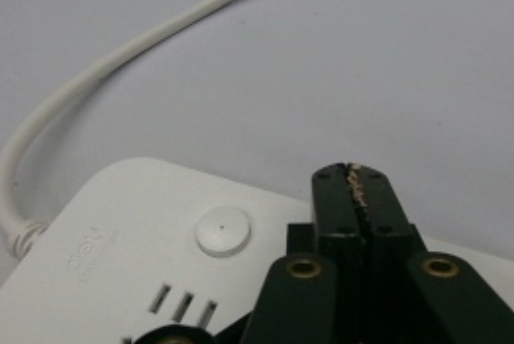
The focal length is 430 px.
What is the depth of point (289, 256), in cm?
7.6
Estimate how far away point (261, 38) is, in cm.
22.5
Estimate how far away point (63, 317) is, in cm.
10.1
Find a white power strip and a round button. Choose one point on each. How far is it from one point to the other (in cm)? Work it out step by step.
White power strip: at (155, 252), depth ≈ 11.1 cm
Round button: at (224, 229), depth ≈ 11.4 cm
Gap in the image plane ≈ 1.8 cm
Depth gap = 11.4 − 11.1 = 0.3 cm
Total distance = √(gap in the image plane² + depth gap²) = √(1.8² + 0.3²) = 1.8 cm
